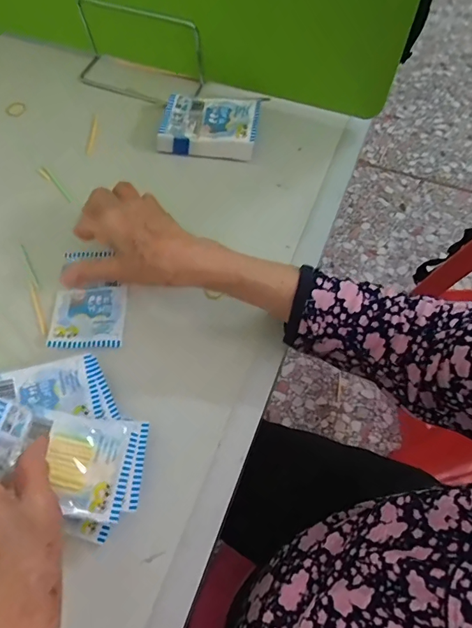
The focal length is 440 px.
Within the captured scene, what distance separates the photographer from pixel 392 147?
1.19m

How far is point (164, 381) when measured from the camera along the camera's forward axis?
1.288 feet

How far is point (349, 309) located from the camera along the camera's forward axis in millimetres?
344

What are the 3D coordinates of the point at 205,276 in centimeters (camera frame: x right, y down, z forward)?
(-2.4, -2.9, 34.0)

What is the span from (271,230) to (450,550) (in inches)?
12.90

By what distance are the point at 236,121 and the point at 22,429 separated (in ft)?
1.21

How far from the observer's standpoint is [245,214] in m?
0.49

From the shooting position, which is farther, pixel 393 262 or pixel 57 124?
pixel 393 262

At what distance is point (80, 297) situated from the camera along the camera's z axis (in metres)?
0.42

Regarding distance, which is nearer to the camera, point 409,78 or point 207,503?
point 207,503

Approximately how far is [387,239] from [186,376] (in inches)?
31.88

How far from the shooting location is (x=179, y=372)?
1.292 ft

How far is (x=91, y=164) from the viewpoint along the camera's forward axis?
48.9 centimetres

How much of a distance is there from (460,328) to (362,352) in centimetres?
7.3

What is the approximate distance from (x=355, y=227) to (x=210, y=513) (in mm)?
874

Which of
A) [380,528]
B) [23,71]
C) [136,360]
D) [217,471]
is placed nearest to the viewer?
[380,528]

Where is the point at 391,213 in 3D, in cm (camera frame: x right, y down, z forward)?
(38.3, -24.8, 109.2)

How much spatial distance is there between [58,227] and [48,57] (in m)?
0.27

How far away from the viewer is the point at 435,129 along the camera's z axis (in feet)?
4.04

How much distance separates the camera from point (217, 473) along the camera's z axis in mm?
359

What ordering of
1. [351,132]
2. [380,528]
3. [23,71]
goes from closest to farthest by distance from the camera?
[380,528], [351,132], [23,71]

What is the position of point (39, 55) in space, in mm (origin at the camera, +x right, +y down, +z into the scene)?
(-252, -332, 567)

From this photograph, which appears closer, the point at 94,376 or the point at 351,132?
the point at 94,376
